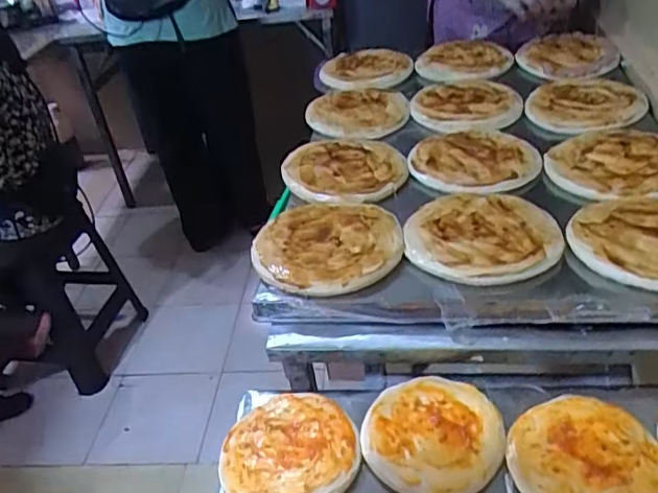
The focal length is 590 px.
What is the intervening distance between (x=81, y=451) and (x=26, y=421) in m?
0.244

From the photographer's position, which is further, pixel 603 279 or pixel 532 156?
pixel 532 156

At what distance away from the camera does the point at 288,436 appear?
2.146ft

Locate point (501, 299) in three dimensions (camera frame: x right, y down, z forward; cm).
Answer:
(20.6, 6.3, 70.7)

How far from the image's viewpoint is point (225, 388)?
1794 mm

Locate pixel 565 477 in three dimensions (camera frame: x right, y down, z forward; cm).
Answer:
(22.8, 22.3, 57.2)

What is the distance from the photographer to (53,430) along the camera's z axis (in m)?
1.711

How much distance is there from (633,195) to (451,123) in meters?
0.341

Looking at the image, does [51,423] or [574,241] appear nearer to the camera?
[574,241]

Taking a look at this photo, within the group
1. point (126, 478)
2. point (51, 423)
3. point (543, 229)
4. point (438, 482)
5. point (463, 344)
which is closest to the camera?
point (438, 482)

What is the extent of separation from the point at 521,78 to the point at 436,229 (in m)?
0.538

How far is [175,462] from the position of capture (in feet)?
5.213

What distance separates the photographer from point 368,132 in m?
1.095

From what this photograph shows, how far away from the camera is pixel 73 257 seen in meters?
2.078

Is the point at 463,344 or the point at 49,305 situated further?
the point at 49,305

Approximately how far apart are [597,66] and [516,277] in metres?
0.660

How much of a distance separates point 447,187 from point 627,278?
0.311 metres

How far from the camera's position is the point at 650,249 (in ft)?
2.316

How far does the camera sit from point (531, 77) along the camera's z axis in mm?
1167

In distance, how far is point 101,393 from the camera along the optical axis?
1.767m

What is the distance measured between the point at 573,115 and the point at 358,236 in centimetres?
49.8

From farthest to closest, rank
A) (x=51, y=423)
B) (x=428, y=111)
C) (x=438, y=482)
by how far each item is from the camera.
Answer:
(x=51, y=423), (x=428, y=111), (x=438, y=482)

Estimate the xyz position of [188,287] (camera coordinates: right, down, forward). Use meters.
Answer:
(-0.515, 0.151, 2.177)
